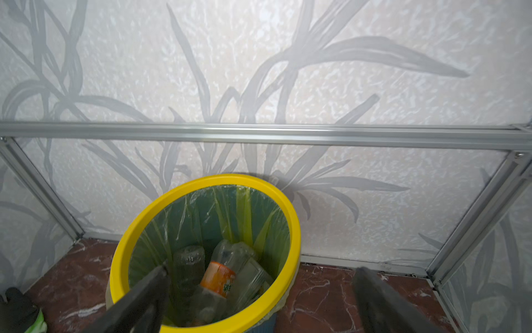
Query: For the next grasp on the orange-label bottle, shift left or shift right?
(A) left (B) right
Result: A
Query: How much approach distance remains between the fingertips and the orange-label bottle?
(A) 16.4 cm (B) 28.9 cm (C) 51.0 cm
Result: A
